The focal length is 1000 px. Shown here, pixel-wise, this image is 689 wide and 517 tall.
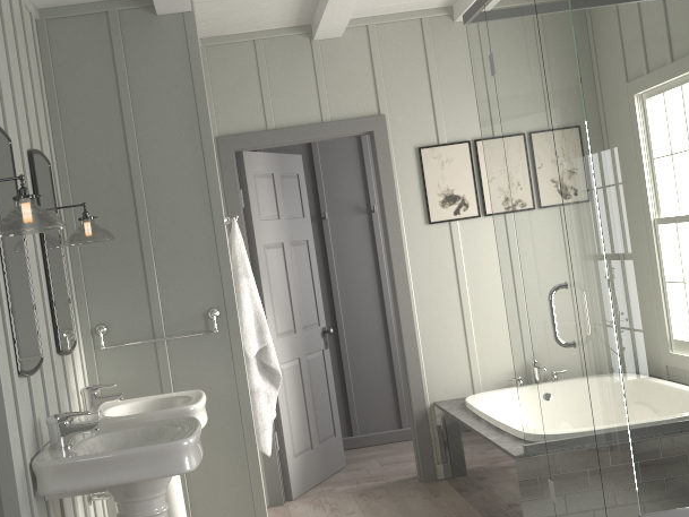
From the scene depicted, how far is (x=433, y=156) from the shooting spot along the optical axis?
5.99 meters

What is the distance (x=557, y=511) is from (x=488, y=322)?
6.96 feet

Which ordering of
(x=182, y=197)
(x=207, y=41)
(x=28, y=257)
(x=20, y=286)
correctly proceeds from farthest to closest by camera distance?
(x=207, y=41) > (x=182, y=197) > (x=28, y=257) > (x=20, y=286)

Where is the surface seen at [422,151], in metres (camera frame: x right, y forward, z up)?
(0.46, 5.98, 0.64)

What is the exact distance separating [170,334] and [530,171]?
6.51ft

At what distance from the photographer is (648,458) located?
314 centimetres

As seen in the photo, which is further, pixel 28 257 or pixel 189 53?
pixel 189 53

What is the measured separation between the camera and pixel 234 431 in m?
4.83

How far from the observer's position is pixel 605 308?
3.18 metres

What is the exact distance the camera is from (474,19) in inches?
164

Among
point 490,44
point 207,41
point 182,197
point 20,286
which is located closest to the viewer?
point 20,286

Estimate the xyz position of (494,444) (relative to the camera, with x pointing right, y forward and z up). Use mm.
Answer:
(688, 4634, -854)

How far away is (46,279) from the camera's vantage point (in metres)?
4.03

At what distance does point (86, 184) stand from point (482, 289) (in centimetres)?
248

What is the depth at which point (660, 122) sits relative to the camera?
3.15m

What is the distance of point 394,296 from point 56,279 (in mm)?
2380

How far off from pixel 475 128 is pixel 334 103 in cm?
86

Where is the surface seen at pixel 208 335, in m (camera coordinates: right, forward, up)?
(-0.66, 4.82, -0.37)

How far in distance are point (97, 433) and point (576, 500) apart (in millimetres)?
1787

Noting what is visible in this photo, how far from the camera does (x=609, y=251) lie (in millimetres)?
3128

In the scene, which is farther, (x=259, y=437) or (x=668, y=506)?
(x=259, y=437)

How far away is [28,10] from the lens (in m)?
4.55

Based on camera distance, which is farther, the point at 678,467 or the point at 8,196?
the point at 8,196
